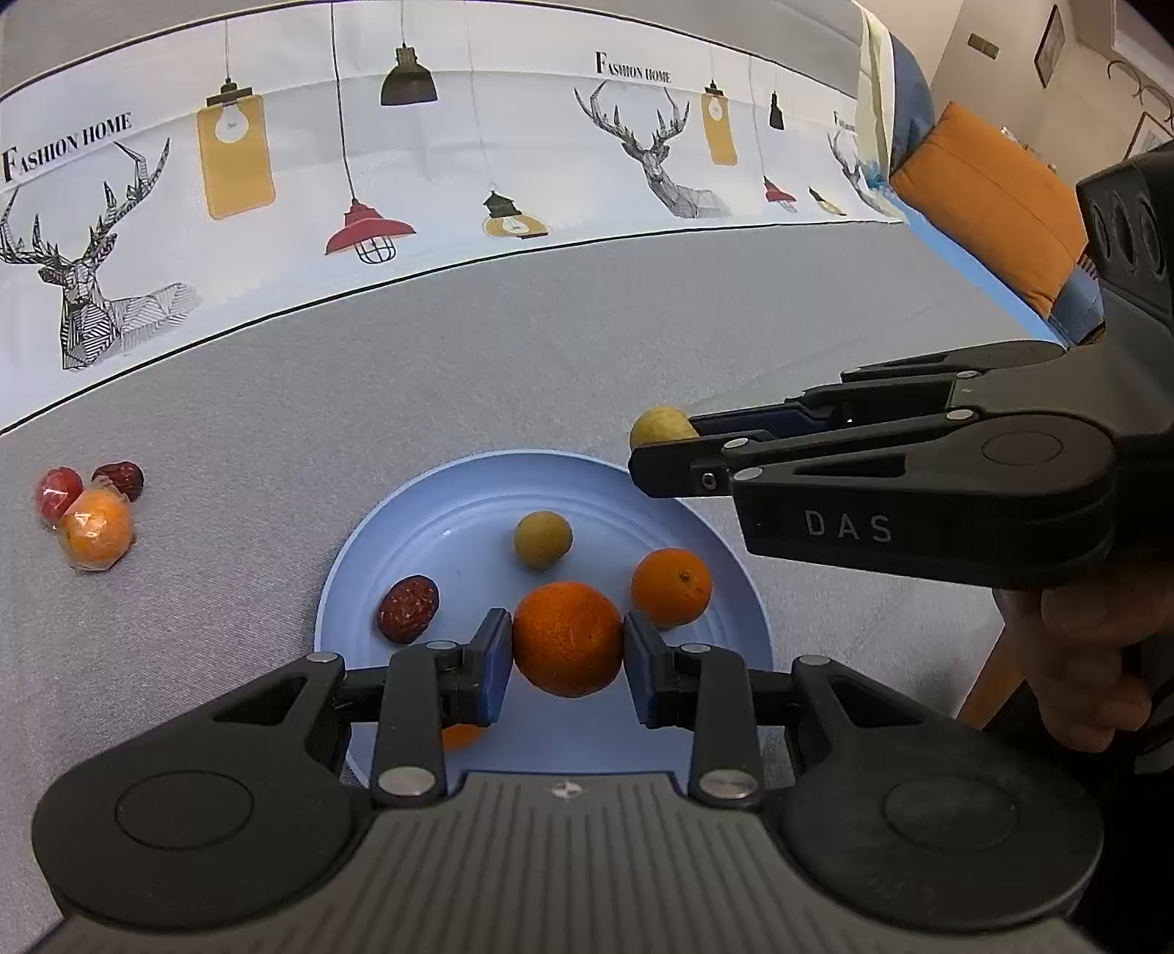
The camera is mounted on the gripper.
**Question:** A rope from the camera is just long enough to reach the tangerine at 567,637. Would it reach the date too?
**Answer:** No

**Question:** From the viewpoint of someone looking back toward the camera, is the date on their right or left?
**Answer:** Right

**Question:** To focus on the yellow fruit at 544,540 instead of the tangerine at 567,637, should a photographer set the lens nearer or farther?
**Answer:** Farther

